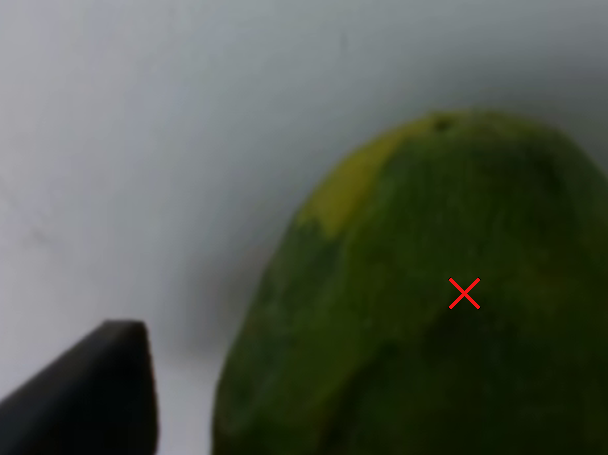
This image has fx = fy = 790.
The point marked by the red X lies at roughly 0.08 m from the camera.
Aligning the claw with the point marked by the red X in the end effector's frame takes 0.00 m right and 0.03 m up.
